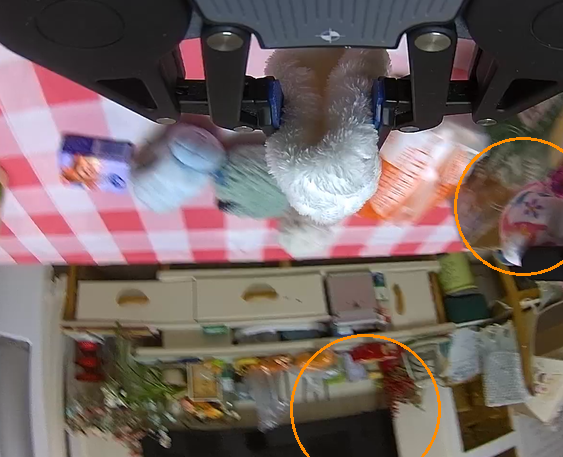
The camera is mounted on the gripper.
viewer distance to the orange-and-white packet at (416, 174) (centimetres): 26.1
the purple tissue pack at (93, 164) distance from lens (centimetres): 27.8
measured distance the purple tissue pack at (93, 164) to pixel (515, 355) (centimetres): 167.6
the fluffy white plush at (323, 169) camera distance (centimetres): 10.5
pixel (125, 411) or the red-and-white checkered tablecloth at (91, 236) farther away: pixel (125, 411)
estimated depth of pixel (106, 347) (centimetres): 129.1
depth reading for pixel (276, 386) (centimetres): 132.2
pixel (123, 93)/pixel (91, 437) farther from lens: pixel (91, 437)
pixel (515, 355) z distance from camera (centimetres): 126.7
